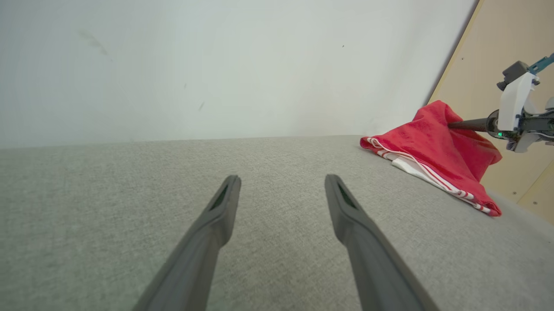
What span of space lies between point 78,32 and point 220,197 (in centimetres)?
35.1

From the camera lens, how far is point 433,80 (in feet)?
2.929

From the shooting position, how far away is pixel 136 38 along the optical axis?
12.29 inches

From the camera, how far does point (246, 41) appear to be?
40.6 centimetres

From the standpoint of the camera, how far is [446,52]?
85.4 centimetres

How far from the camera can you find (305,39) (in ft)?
1.565

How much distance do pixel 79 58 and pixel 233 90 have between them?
240 millimetres

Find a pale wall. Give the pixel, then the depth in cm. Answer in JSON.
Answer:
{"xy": [216, 64], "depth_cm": 39.6}

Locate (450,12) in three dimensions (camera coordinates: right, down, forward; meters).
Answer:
(0.620, -0.494, 0.733)

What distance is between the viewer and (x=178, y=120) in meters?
0.406

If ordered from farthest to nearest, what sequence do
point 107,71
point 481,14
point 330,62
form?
point 481,14 → point 330,62 → point 107,71

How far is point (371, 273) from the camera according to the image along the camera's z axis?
0.057m

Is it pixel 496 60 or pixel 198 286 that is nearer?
pixel 198 286

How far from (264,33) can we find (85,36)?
28.4 centimetres

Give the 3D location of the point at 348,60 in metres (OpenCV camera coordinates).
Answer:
(0.194, -0.245, 0.578)

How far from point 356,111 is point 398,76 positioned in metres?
0.210

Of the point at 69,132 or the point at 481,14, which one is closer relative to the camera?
the point at 69,132

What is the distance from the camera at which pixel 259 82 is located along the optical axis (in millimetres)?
463

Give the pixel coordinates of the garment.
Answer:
(433, 150)
